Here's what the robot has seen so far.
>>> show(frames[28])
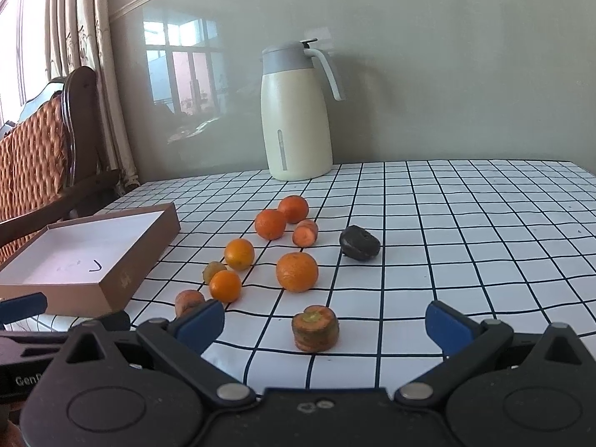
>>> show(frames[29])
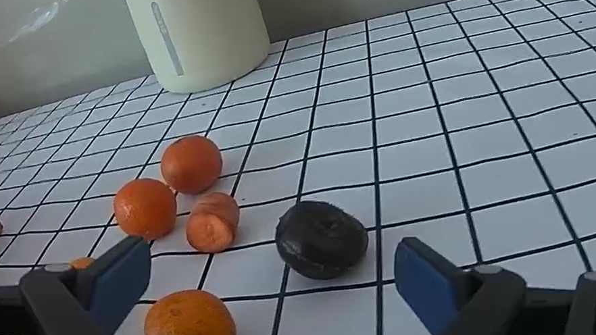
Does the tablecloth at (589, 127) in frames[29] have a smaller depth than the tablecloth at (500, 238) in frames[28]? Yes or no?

yes

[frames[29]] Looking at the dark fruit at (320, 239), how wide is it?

1.7 inches

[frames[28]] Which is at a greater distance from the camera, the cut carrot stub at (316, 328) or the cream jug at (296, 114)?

the cream jug

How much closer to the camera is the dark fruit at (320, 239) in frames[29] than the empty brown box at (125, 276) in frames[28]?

2.7 inches

